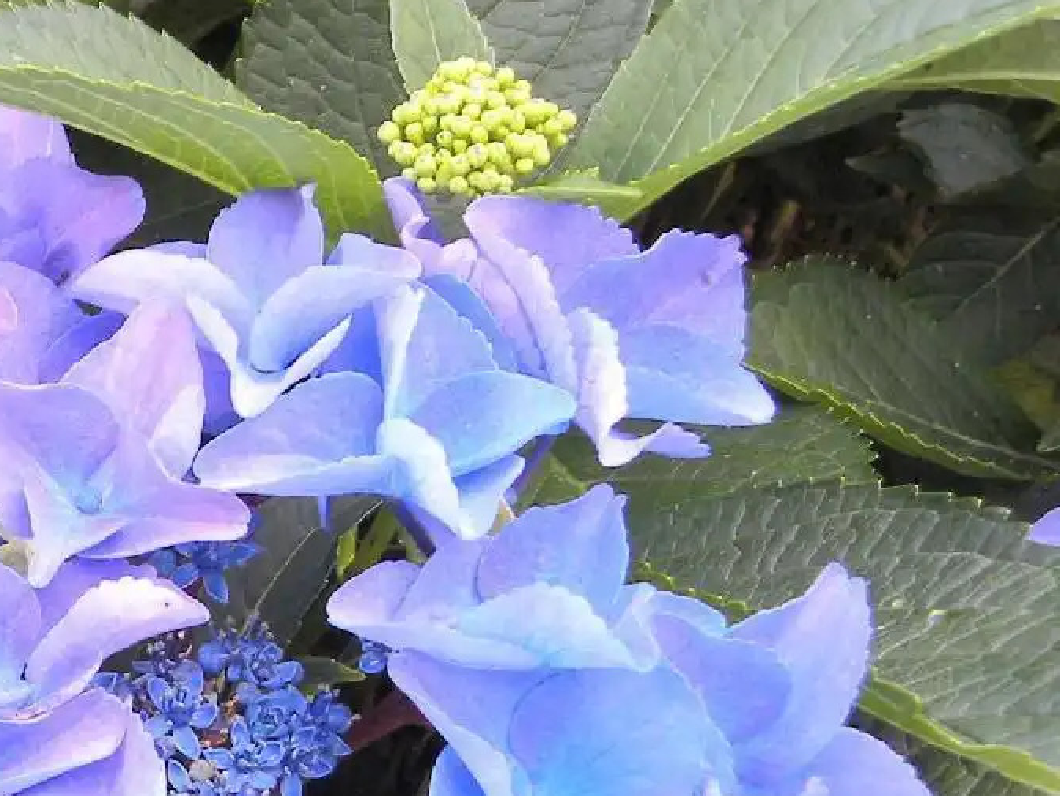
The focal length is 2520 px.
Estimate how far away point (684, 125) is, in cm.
35.9
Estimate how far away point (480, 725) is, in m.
0.298
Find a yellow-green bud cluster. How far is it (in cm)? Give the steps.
Position in the image: (474, 131)
Edge pixels: (379, 137), (576, 123)
Span in the image = √((576 − 379)² + (137 − 123)²) = 197 px
Physical span ≈ 2.7 cm
Distance = focal length × physical span ÷ span in the image = 2520 × 2.7 ÷ 197 = 34.5 cm
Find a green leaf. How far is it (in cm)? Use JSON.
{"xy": [125, 99], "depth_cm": 32.7}
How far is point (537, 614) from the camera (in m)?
0.288
